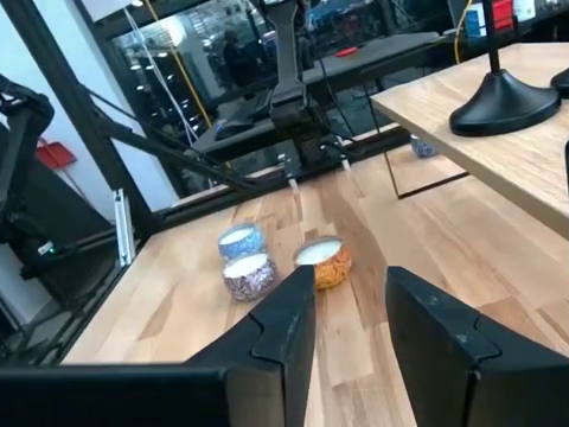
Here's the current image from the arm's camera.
**Looking from the camera, how much further away is the spot at pixel (6, 336) than the spot at pixel (456, 141)?
A. 475.3 in B. 221.2 in C. 103.0 in**
C

**how far between the spot at pixel (368, 183) and the spot at pixel (338, 304)
A. 7.8 in B. 3.4 in C. 5.2 in D. 11.7 in**
D

**Let me know the depth of the spot at pixel (235, 139).
A. 89.8 in B. 44.9 in**
B

